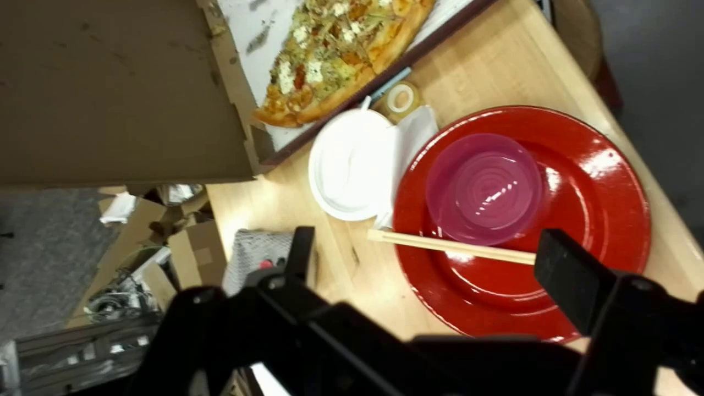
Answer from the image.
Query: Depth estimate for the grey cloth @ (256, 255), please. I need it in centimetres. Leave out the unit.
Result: 62.1
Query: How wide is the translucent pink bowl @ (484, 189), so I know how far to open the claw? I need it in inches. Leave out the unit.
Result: 5.0
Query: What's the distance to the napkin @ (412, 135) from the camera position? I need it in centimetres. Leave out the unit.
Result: 50.6
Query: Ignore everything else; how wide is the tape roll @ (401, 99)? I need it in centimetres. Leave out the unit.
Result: 5.9
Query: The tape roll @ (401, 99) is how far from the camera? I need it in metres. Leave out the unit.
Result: 0.524
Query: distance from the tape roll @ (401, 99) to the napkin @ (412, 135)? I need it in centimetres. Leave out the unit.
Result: 5.4
